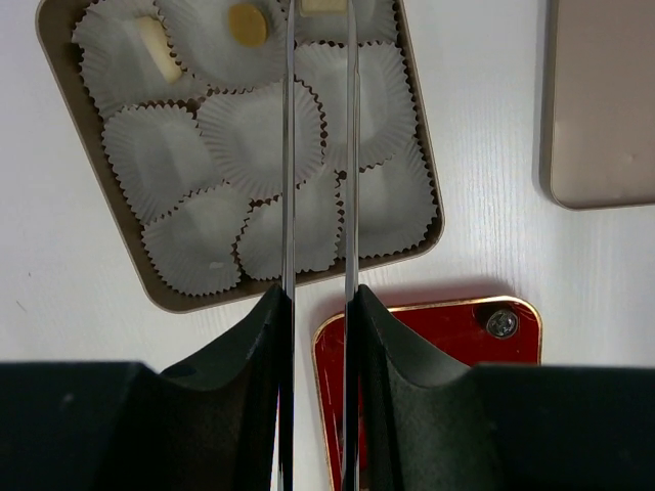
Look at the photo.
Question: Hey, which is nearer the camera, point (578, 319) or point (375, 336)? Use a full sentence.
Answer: Of point (578, 319) and point (375, 336), the lower depth value goes to point (375, 336).

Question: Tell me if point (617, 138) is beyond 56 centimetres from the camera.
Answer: No

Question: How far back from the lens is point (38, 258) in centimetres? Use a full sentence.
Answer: Point (38, 258) appears at a camera distance of 29.6 centimetres.

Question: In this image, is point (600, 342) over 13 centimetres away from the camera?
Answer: Yes

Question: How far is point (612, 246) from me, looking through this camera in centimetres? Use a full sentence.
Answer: From where the picture was taken, point (612, 246) is about 28.9 centimetres away.

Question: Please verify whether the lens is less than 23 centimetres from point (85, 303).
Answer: No

